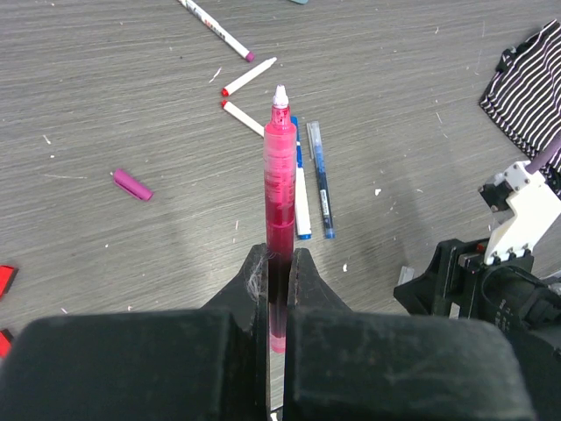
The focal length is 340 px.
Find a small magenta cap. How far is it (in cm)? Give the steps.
Position in the image: (124, 180)
Opposite edges: (114, 173), (149, 198)
Size in the image = √((149 − 114)² + (198 − 173)²) = 43 px
True size ≈ 4.1 cm
Distance from the camera = focal length × true size ÷ size in the image = 340 × 4.1 ÷ 43 = 32.4 cm
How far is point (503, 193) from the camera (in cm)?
27.3
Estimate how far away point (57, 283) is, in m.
0.320
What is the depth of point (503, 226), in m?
0.275
